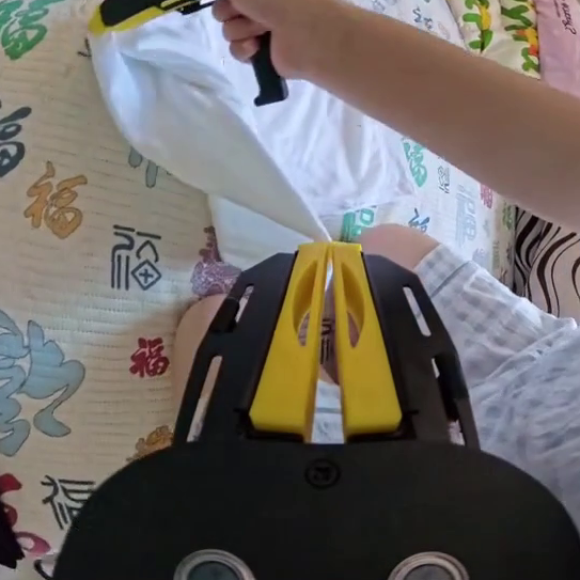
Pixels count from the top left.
* **the spot at 413,213 camera depth:** 56 cm
* **farther object (the spot at 554,69 | the spot at 68,226):** the spot at 554,69
* **straight-line distance the spot at 554,69 to the spot at 201,192:** 141 cm
* **the spot at 201,192 camera range:** 34 cm
* **range offset the spot at 94,275 behind the spot at 418,396:** 23 cm
* **sensor-to-spot at 458,18 distance:** 67 cm
